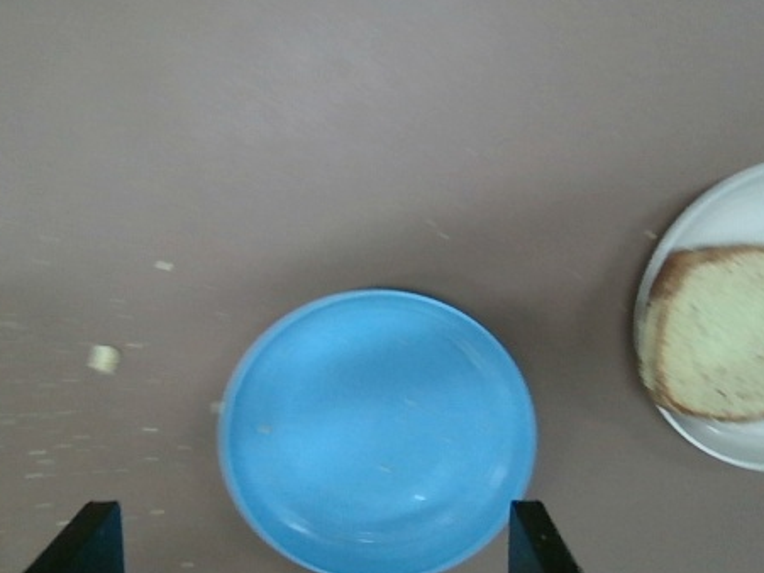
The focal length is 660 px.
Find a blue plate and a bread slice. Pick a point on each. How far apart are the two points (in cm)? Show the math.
Blue plate: at (378, 421), depth ≈ 43.3 cm
Bread slice: at (747, 326), depth ≈ 39.7 cm
Difference in the image plane ≈ 23.3 cm
Depth difference = 43.3 - 39.7 = 3.6 cm
Straight-line distance = √(difference in the image plane² + depth difference²) = √(23.3² + 3.6²) = 23.6 cm
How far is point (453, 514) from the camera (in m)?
0.442
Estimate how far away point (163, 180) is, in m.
0.412
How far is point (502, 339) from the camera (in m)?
0.431
